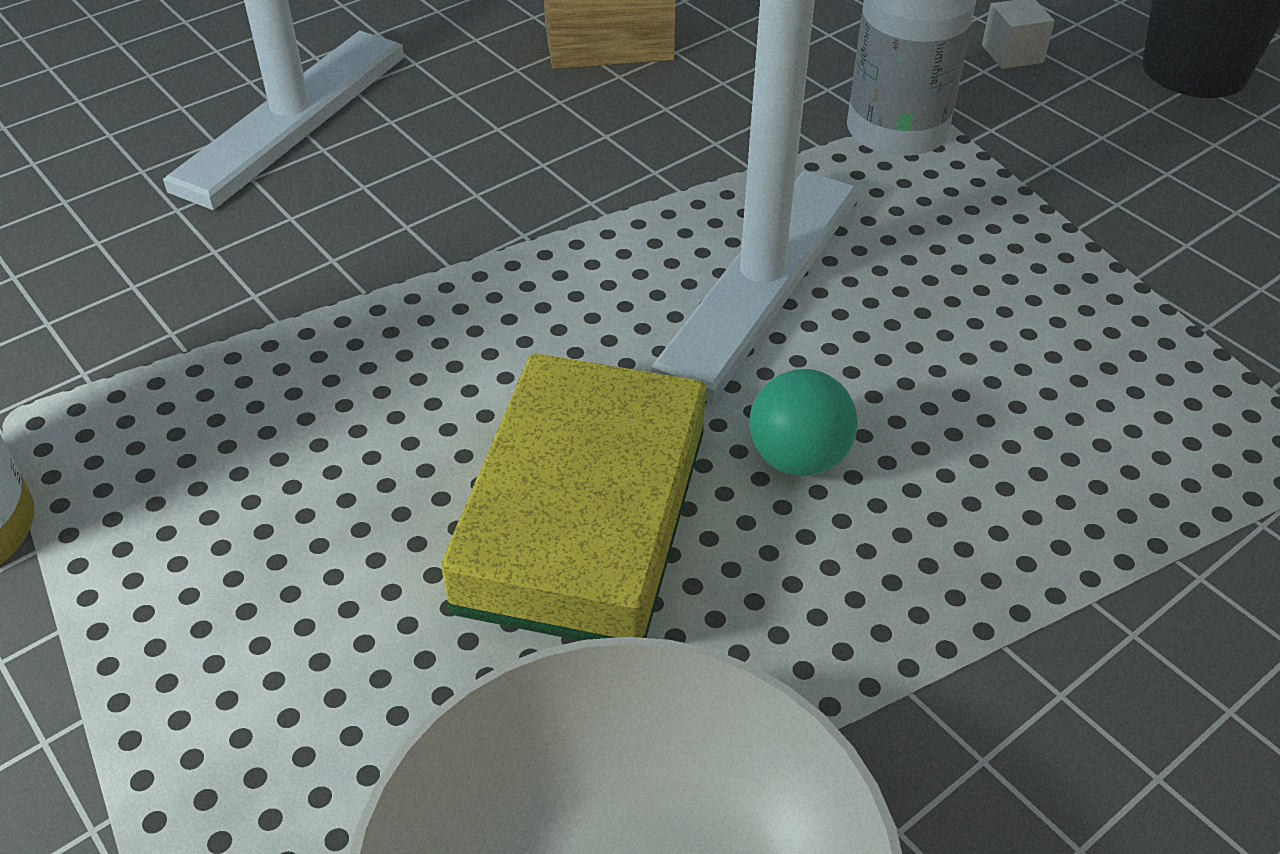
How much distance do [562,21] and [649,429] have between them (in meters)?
0.31

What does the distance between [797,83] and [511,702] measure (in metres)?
0.27

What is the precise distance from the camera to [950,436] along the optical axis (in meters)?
0.55

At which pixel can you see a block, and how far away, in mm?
(1017, 33), 726 mm

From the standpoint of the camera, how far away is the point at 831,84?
2.395 feet

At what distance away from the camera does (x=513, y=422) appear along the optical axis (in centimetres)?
51.1

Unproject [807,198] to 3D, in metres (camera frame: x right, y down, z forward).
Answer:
(0.081, -0.111, 0.638)

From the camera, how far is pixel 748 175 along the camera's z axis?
0.56 m

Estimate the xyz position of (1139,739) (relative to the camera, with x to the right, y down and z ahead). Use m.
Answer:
(0.172, 0.108, 0.452)

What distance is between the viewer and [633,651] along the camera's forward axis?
0.43m

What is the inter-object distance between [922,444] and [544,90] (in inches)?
12.38

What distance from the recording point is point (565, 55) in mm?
734

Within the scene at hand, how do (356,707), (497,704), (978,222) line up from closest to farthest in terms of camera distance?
(497,704), (356,707), (978,222)

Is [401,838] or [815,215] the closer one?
[401,838]

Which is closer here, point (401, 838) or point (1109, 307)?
point (401, 838)

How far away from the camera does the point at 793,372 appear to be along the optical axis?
516 mm

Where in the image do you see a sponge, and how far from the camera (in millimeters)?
(577, 501), 484 millimeters

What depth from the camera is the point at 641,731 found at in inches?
17.17

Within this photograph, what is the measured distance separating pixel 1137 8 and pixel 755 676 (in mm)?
557
